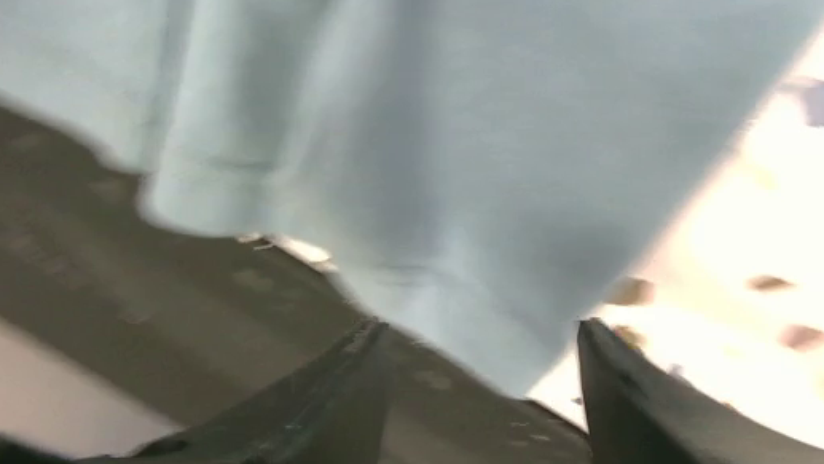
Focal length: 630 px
How far in front of the tool tip does the cloth at [463, 78] sit along the gripper's pointing direction, ignoring sideways offset?
5.2 centimetres

Lateral offset, tool tip to the cloth at [463, 78]?
Left by 0.5 centimetres

